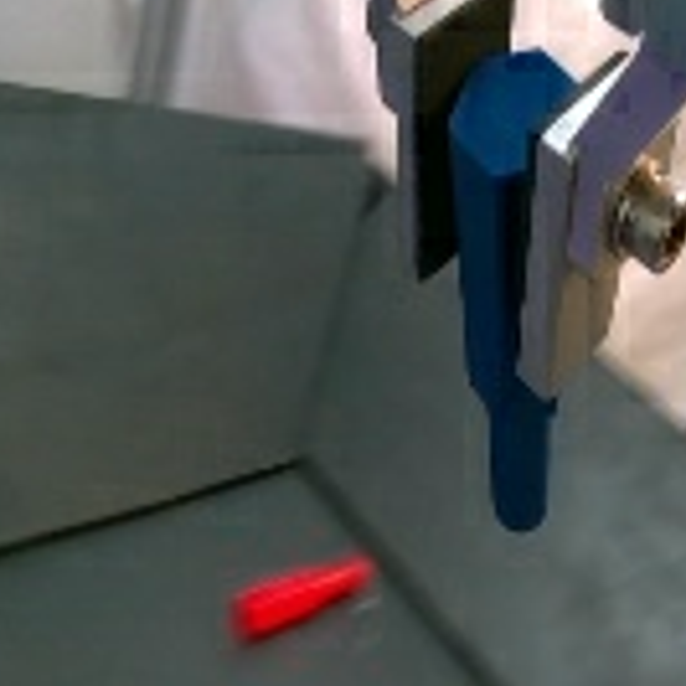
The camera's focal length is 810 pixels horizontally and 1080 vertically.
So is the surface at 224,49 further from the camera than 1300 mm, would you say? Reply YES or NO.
NO.
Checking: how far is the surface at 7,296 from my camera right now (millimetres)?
502
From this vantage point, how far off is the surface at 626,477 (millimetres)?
565
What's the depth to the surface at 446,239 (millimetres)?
152
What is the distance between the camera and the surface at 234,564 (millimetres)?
546
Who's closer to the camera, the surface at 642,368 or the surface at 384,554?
surface at 384,554
